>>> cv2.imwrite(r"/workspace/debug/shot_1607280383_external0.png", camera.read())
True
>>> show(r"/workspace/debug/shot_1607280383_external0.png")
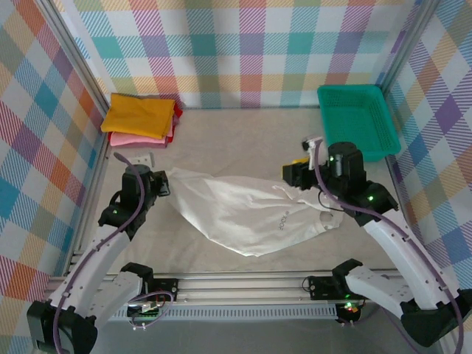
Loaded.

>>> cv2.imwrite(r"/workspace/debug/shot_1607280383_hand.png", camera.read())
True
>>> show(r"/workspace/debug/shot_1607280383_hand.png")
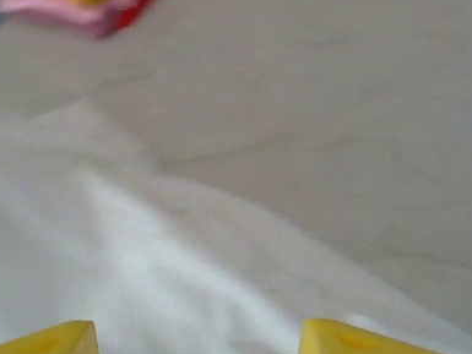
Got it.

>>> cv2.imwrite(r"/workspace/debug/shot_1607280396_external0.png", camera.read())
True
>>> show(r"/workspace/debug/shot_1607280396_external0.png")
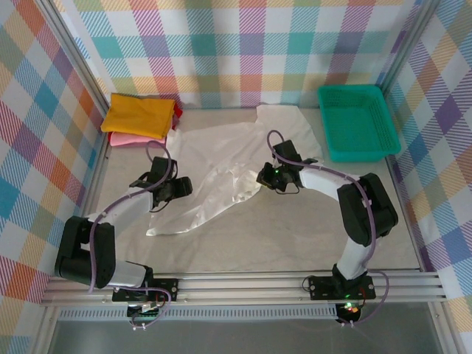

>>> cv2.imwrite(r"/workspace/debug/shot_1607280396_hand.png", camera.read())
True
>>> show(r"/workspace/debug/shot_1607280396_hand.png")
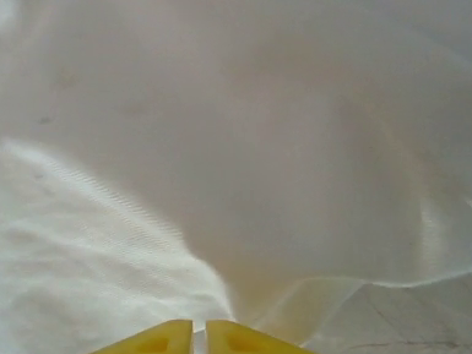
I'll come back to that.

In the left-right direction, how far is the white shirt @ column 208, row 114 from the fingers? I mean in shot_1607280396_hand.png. right 0.4cm
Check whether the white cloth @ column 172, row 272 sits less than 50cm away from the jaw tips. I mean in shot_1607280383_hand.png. yes
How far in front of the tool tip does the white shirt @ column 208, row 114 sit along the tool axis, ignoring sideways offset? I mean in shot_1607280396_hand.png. 6.9cm
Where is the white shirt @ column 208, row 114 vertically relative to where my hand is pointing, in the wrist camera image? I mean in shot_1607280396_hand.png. up 2.1cm
